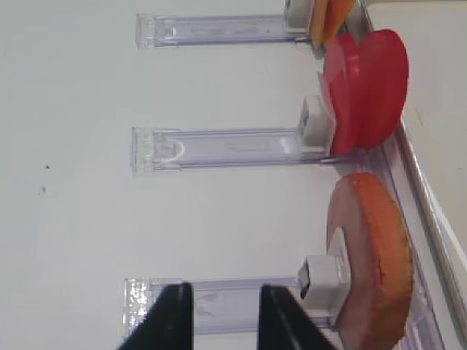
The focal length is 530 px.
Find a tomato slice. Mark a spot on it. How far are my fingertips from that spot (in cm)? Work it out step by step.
Where the fingertips would meet: pixel (226, 307), depth ≈ 12.1 cm
Tomato slice: pixel (384, 73), depth ≈ 34.6 cm
Forward = object depth - fingertip depth = 34.6 - 12.1 = 22.5 cm
Right of the fingertips ≈ 10.4 cm
Down from the fingertips ≈ -9.9 cm
Straight-line distance = √(forward² + right² + down²) = √(22.5² + 10.4² + (-9.9)²) = 26.7 cm
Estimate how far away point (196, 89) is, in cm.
44.0
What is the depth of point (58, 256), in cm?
35.0
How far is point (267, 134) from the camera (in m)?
0.413
